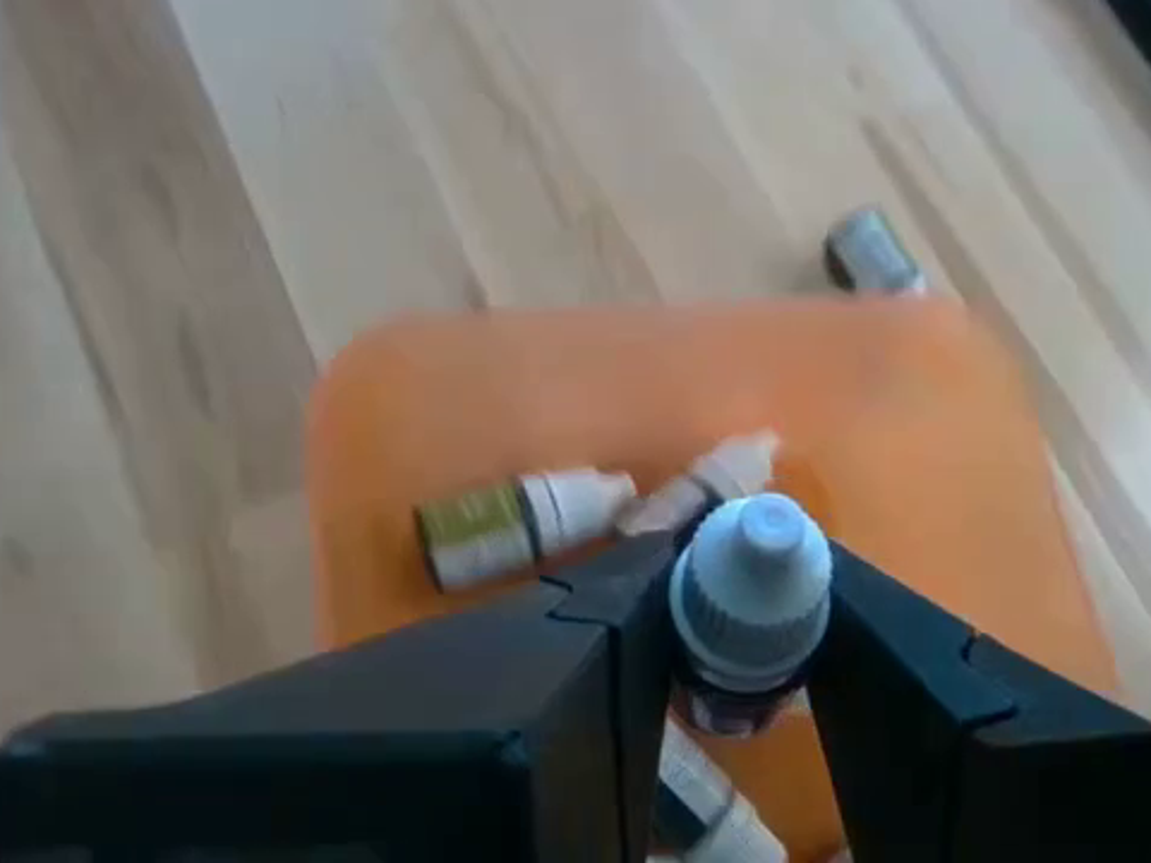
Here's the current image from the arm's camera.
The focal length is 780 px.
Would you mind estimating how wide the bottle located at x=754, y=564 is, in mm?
I'd put it at 17 mm.

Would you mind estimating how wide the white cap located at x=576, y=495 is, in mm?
I'd put it at 14 mm.

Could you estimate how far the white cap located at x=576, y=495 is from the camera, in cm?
I'd estimate 15.5 cm.

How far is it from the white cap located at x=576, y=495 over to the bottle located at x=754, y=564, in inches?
Somewhere around 3.2 in.

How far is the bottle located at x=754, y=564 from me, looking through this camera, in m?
The bottle located at x=754, y=564 sits about 0.077 m away.

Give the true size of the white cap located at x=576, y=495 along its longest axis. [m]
It comes to about 0.022 m.

